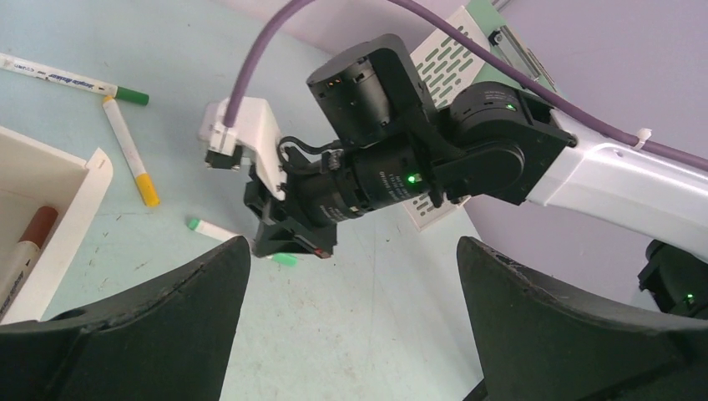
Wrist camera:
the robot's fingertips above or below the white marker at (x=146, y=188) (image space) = below
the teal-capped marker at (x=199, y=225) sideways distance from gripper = left 6.0 in
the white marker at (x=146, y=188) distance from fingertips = 10.5 in
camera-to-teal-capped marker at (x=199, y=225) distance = 14.0 in
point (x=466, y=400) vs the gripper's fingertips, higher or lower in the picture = lower
